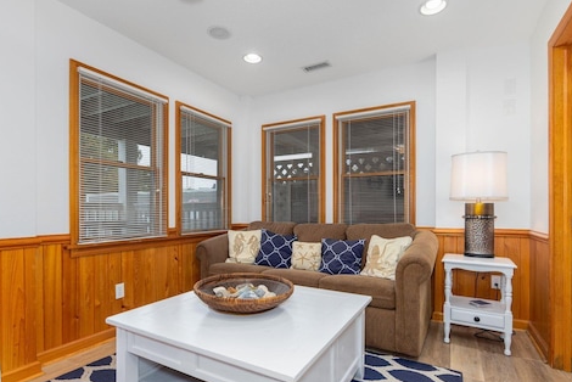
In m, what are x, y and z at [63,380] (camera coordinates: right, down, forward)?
(-1.37, 1.17, 1.94)

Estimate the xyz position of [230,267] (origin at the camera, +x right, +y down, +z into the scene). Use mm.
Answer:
(-539, 747, 3130)

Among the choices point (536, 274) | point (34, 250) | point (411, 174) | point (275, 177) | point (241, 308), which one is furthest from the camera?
point (275, 177)

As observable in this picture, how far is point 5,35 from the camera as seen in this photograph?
2.02m

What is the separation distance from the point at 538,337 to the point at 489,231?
2.77 ft

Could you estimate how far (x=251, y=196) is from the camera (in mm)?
4296

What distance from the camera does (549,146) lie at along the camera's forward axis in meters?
2.29

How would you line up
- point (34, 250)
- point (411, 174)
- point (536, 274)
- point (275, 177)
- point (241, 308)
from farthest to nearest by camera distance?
1. point (275, 177)
2. point (411, 174)
3. point (536, 274)
4. point (34, 250)
5. point (241, 308)

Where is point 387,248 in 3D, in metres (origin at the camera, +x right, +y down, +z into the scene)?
(0.85, 0.49, 2.73)

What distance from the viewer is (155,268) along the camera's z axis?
9.86 feet

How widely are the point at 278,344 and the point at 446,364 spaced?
4.96ft

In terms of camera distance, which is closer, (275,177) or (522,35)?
(522,35)

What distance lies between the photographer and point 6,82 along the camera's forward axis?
200 cm

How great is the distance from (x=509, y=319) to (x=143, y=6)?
138 inches

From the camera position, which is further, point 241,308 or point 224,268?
point 224,268

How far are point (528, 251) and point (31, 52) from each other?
4019mm

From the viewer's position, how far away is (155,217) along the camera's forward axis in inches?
121

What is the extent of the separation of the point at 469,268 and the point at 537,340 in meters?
0.74

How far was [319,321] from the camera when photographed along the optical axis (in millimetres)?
1591

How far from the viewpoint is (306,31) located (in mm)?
2794

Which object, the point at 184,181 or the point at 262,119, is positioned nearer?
the point at 184,181

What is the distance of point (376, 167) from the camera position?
3573 millimetres

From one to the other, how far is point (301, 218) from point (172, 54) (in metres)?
2.22
